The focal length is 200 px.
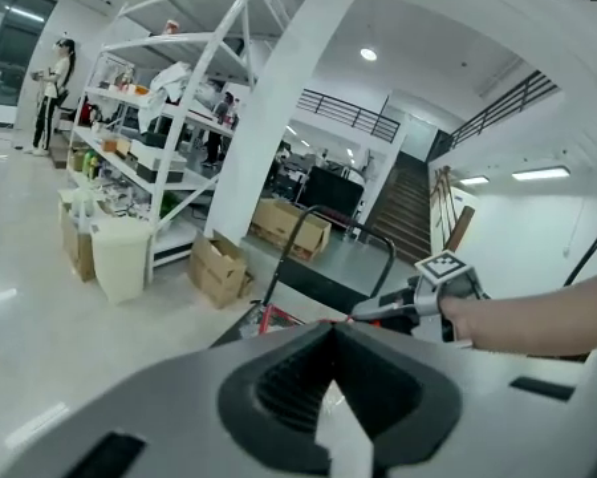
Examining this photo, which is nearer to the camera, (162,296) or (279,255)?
(162,296)

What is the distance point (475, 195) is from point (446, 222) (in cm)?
234.5

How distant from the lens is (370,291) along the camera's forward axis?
159.6 centimetres

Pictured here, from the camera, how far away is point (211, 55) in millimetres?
759

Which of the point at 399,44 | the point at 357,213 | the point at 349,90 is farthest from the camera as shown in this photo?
the point at 349,90

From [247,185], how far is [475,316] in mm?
1439

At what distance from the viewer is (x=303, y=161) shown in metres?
3.625

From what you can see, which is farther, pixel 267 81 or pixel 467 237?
pixel 467 237

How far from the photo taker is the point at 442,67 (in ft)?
12.265

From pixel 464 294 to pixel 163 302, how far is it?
4.586ft

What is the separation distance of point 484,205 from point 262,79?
546.5 cm

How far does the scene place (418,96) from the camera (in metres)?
5.444

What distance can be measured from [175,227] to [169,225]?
0.055 m

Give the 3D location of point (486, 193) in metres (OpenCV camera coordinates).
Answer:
(4.731, -1.118, 3.671)

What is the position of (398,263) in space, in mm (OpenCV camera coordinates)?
(1500, 394, 2783)

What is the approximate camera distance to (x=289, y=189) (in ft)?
11.557

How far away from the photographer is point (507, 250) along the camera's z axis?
98.42 inches

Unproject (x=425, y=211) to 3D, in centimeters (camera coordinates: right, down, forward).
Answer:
(284.2, -59.4, 392.2)

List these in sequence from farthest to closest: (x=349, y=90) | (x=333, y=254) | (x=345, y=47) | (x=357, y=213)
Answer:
(x=349, y=90) > (x=345, y=47) > (x=357, y=213) > (x=333, y=254)

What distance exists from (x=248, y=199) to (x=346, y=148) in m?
6.968

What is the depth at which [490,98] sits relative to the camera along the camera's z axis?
11.360 ft

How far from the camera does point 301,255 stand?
168.5 centimetres

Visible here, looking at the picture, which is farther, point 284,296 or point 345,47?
point 345,47
